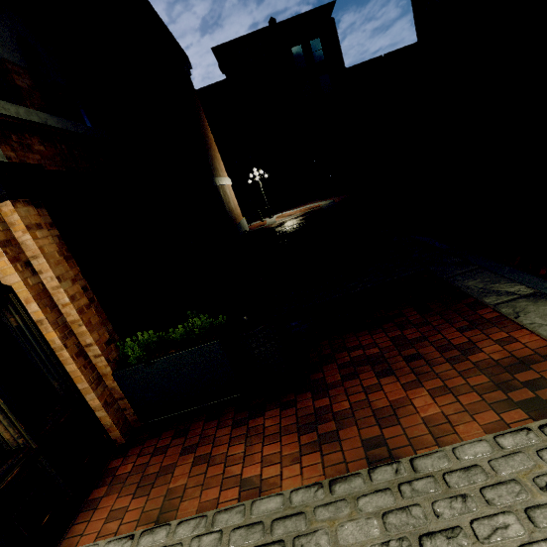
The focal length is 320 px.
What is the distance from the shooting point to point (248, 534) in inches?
92.2

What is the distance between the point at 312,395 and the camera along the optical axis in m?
3.64

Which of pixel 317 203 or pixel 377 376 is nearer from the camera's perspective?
pixel 377 376

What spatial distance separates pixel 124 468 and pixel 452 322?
4384 millimetres

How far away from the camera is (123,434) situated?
13.4ft

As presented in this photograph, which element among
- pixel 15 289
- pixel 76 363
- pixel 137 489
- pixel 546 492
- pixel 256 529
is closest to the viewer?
pixel 546 492

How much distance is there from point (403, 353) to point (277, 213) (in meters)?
24.5

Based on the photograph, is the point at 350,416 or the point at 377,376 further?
the point at 377,376

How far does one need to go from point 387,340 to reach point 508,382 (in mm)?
1486

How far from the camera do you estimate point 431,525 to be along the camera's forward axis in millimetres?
1964

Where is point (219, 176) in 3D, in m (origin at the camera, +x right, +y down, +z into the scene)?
(-2.91, -5.27, 17.96)

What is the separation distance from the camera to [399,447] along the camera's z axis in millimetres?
2614

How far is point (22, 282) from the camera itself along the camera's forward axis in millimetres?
3488

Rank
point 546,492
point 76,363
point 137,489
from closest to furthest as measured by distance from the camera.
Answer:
point 546,492
point 137,489
point 76,363

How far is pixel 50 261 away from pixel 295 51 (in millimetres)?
34436

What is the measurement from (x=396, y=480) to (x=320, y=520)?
2.16 ft

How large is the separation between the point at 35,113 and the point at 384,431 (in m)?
5.81

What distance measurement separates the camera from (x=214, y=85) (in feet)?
114

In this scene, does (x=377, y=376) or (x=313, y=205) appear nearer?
(x=377, y=376)

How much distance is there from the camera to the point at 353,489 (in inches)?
94.0

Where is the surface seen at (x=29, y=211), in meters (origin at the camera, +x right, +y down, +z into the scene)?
(-2.71, -0.68, 3.72)

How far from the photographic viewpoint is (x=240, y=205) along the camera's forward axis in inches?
1525

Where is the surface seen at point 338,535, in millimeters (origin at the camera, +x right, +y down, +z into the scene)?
(461, 1847, 2109)
